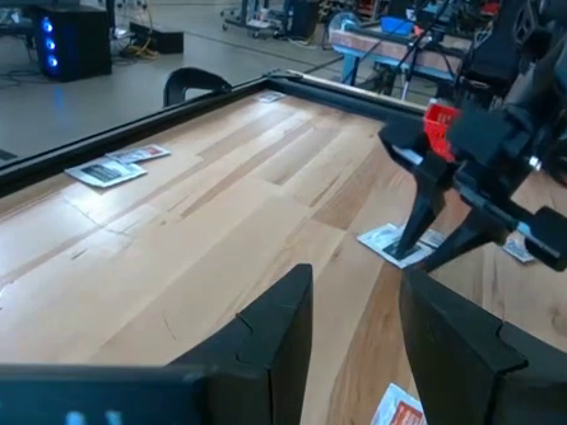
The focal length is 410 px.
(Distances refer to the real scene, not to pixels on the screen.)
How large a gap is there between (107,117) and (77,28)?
0.864 meters

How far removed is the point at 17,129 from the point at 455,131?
8.294 feet

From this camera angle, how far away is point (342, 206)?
0.438 metres

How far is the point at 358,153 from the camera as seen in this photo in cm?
57.2

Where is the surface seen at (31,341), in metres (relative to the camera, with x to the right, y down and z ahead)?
(-0.150, 0.078, 0.262)

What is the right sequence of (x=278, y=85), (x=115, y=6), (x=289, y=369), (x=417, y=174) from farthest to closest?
(x=115, y=6), (x=278, y=85), (x=417, y=174), (x=289, y=369)

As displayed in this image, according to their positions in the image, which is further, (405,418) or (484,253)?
(484,253)

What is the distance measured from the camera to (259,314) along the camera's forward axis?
76 millimetres

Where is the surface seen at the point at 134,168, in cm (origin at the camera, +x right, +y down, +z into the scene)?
(-15.6, -4.6, 45.6)

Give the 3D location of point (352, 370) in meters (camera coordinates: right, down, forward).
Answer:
(0.044, 0.102, 0.259)

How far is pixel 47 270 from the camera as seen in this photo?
0.317m

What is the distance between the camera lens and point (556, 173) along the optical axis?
24.33 inches

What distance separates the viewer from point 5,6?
278.7cm

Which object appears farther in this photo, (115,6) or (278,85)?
(115,6)

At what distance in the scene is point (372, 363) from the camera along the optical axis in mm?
265

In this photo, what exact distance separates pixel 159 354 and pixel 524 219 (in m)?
0.271

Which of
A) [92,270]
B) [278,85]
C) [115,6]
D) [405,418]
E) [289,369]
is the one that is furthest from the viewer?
[115,6]

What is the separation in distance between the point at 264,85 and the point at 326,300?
564 millimetres

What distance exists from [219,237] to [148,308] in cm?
9.7

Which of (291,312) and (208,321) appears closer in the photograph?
(291,312)

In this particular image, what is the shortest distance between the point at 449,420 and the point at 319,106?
70.3cm

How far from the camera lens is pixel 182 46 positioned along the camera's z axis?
3.764 metres

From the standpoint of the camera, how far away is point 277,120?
647mm
